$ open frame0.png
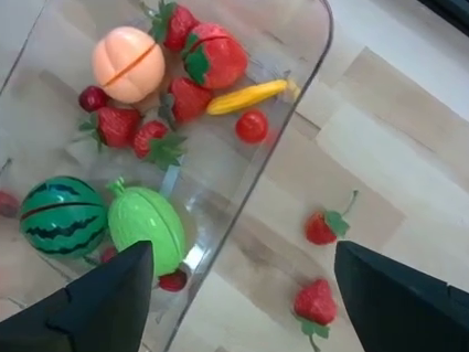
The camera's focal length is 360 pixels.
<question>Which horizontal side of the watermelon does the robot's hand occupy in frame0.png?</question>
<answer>right</answer>
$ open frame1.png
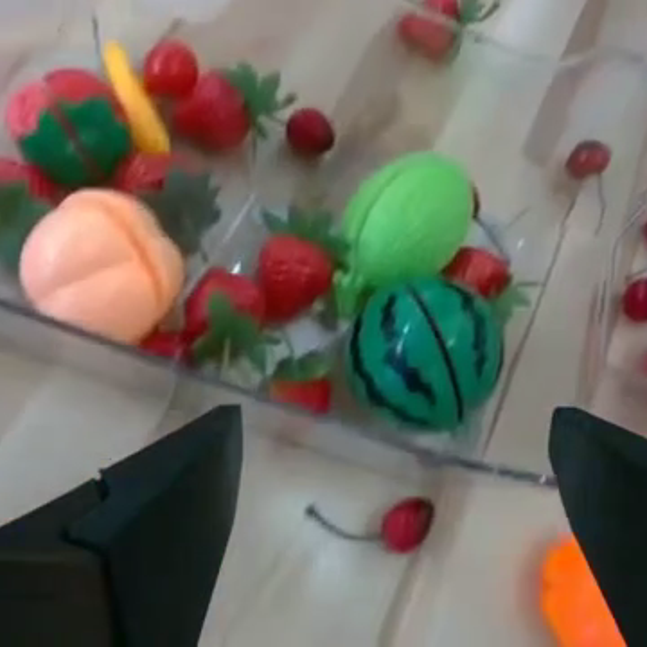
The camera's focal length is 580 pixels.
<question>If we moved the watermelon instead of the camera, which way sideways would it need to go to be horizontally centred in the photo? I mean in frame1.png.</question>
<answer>left</answer>
